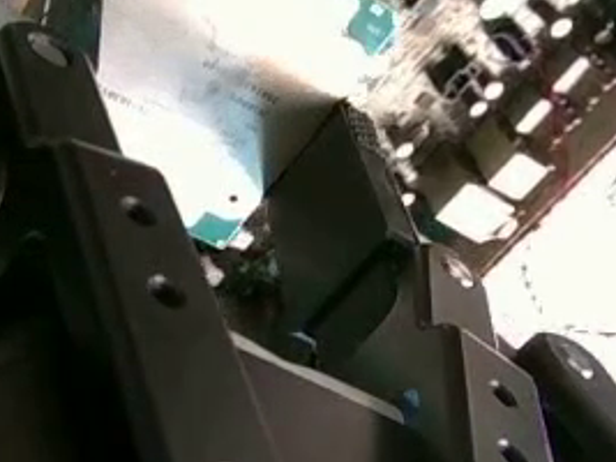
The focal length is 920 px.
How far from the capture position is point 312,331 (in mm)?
143

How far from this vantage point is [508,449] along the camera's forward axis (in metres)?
0.10

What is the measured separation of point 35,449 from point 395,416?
1.84 inches

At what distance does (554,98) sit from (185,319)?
0.27 meters

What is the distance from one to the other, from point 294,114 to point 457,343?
61 millimetres

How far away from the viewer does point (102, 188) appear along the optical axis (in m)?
0.09

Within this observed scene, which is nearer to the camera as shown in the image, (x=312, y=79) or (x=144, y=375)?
(x=144, y=375)

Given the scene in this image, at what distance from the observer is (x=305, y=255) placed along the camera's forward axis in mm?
152

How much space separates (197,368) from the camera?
7.7cm

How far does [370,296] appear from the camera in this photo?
137mm

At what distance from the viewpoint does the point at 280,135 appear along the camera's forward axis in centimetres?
16.1

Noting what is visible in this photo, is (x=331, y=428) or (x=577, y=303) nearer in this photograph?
(x=331, y=428)

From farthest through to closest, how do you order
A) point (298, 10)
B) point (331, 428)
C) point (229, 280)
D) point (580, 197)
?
point (580, 197)
point (229, 280)
point (298, 10)
point (331, 428)

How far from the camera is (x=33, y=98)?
100 mm

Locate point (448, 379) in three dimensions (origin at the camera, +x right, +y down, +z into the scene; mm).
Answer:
(15, 16, 105)

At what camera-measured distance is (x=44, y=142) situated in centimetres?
9.4

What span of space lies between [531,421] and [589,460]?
20 mm

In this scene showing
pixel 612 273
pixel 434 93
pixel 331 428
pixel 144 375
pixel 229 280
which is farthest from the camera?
pixel 612 273

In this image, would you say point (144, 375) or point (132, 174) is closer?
point (144, 375)

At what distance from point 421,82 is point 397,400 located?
0.788 feet

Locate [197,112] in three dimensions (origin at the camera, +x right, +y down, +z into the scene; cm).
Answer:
(-1.9, -2.0, 15.5)

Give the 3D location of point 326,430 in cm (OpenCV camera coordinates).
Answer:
(0.2, 2.0, 9.3)
